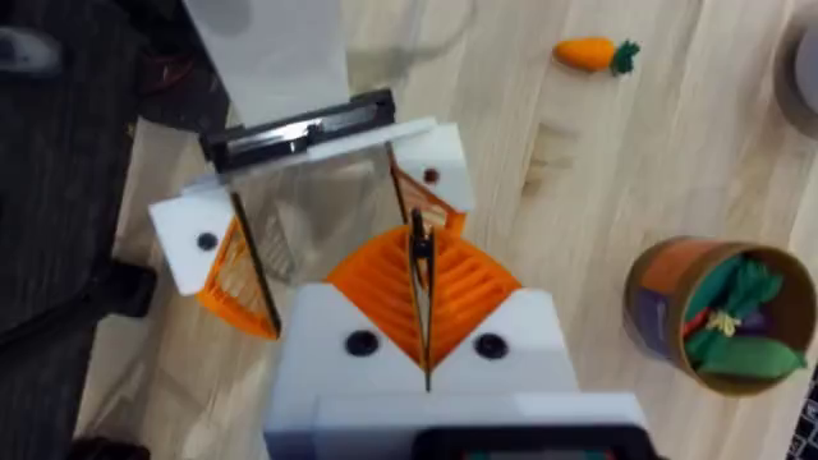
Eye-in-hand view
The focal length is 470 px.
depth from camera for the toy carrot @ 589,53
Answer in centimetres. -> 44 cm
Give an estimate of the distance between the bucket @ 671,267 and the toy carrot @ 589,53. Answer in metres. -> 0.22 m
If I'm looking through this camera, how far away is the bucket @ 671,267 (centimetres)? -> 44 cm
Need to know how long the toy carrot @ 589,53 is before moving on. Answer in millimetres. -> 74 mm
